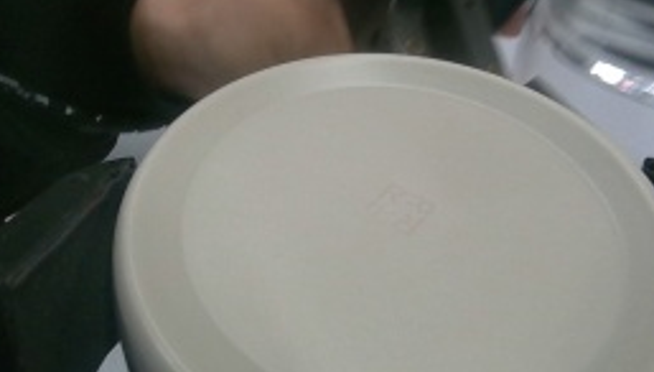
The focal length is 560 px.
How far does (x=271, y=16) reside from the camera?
19.1cm

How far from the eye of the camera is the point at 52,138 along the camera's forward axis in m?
0.25

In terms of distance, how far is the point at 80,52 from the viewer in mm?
232

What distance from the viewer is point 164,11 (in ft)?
0.71

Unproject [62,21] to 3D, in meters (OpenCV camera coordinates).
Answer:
(-0.112, -0.070, 0.231)

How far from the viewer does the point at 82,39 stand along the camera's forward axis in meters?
0.23

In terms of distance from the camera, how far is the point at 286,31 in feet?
0.62

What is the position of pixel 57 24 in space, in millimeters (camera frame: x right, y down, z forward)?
(-114, -69, 232)

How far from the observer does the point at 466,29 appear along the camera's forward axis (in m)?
0.14

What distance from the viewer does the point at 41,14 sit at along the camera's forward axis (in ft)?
0.76

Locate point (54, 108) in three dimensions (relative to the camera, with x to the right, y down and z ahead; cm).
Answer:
(-11.7, -3.4, 23.8)

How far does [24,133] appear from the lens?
9.64 inches

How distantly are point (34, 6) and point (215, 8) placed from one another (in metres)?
0.09
